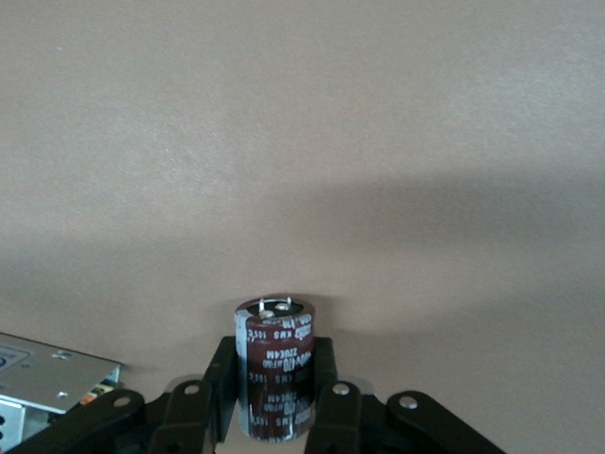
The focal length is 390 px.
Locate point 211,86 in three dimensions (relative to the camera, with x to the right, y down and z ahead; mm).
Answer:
(-38, -59, 160)

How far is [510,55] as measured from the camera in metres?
0.151

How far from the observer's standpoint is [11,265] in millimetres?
176

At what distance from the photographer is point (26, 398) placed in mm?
142

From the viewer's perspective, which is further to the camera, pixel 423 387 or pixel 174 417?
pixel 423 387

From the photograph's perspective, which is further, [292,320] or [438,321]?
[438,321]

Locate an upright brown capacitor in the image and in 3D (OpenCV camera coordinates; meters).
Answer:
[275, 367], at (-0.010, 0.049, 0.133)

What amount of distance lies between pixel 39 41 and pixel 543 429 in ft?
0.904

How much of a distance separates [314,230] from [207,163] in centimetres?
5.4

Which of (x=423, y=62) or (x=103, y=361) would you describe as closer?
(x=423, y=62)

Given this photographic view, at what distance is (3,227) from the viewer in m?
0.174

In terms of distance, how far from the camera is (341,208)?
6.40 inches

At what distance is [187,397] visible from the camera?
0.113 meters

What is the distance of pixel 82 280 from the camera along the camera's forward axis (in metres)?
0.174

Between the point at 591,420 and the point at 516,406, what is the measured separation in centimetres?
3.1

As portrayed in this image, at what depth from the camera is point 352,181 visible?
0.528ft

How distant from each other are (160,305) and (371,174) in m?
0.109

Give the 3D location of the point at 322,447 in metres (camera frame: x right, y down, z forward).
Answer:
(0.005, 0.049, 0.086)
